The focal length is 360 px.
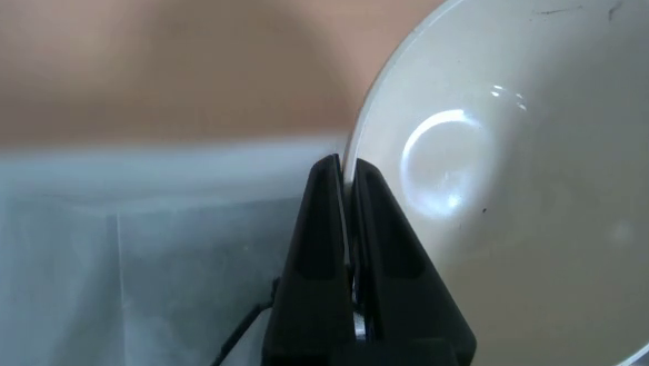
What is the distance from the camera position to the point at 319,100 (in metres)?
0.28

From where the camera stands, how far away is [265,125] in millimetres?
273

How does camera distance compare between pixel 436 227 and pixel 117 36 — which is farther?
pixel 117 36

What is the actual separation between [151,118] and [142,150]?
0.02 metres

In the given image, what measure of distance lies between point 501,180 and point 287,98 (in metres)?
0.17

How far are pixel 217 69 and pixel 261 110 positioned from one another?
4.3 cm

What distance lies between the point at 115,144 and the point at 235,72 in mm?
97

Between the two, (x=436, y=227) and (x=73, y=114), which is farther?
(x=73, y=114)

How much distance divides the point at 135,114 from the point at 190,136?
0.04m

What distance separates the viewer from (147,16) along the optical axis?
0.25 metres

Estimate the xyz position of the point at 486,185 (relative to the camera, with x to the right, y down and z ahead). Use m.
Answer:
(0.076, 0.001, 0.173)

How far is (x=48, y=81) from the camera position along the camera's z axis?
0.756 feet

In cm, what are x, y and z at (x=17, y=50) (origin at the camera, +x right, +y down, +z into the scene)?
(-19.5, -8.4, 22.6)

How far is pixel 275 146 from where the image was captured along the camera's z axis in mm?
277

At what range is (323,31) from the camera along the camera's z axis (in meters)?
0.29

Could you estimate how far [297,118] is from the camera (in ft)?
0.91

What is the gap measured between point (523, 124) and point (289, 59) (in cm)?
17.6

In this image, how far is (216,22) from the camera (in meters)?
0.27

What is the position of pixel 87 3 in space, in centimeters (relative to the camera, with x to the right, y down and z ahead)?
(-16.0, -12.1, 24.1)

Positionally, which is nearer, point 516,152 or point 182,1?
point 516,152

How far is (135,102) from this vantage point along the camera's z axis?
0.25 m
